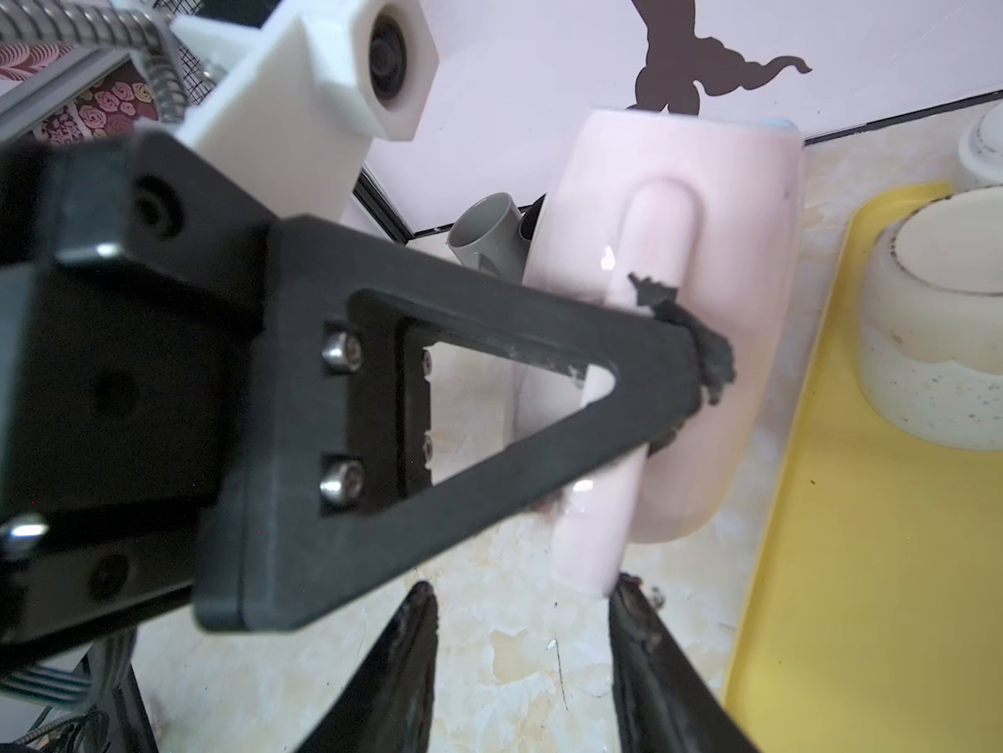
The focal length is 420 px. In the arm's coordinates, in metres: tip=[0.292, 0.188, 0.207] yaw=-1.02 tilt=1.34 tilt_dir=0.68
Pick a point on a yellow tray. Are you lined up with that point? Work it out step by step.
Yellow tray: at (911, 553)
Where the gripper would land, going straight down: (515, 597)
Offset right in the image ≈ 0.117 m
Offset up in the image ≈ 0.055 m
Image right, in the arm's axes = (cos(yaw), sin(yaw)) = (cos(-1.02), sin(-1.02)) = (0.523, -0.852)
Image up, in the arm's axes = (-sin(yaw), cos(yaw)) = (0.852, 0.523)
Move = offset right × image right + offset up × image up = 0.117 × (0.523, -0.852) + 0.055 × (0.852, 0.523) = (0.108, -0.071) m
Goal = tip + move = (0.292, 0.188) + (0.108, -0.071) = (0.400, 0.117) m
Length of the move = √(0.108² + (-0.071)²) = 0.129 m
Lined up (within 0.02 m)? 0.129 ≥ 0.02, so no
